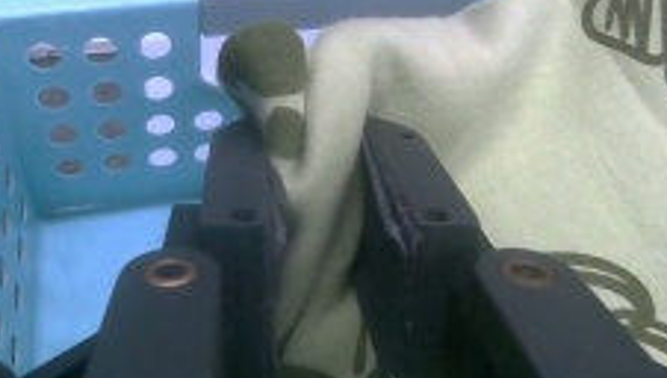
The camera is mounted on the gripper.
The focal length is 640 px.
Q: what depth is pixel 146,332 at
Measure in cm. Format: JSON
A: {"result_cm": 6.1}
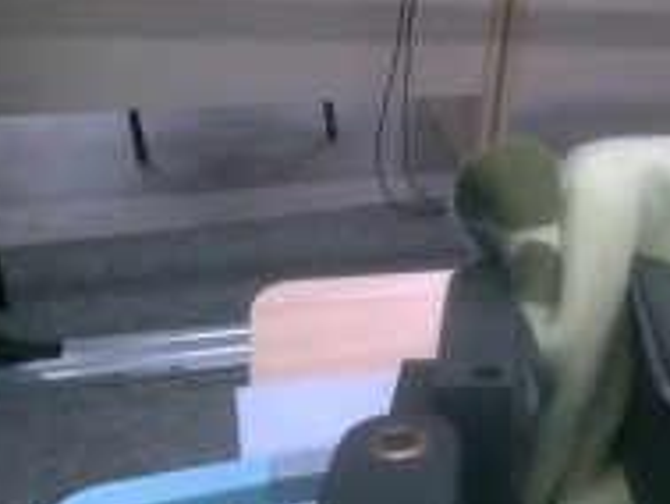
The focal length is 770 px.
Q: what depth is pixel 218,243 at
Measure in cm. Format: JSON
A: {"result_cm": 148.0}
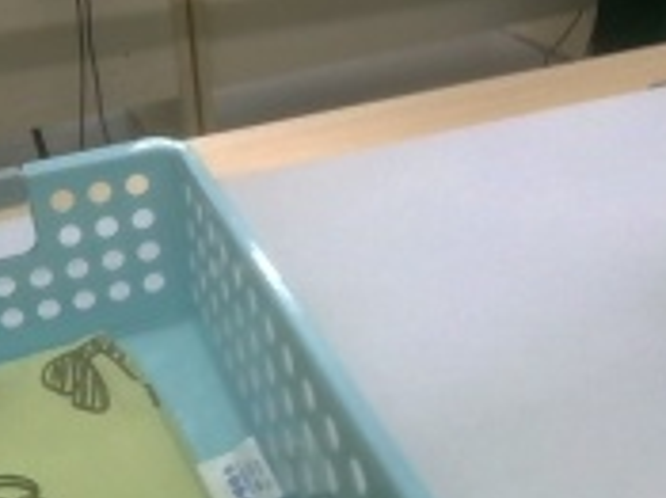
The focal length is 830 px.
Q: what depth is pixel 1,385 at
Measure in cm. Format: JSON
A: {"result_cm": 28.8}
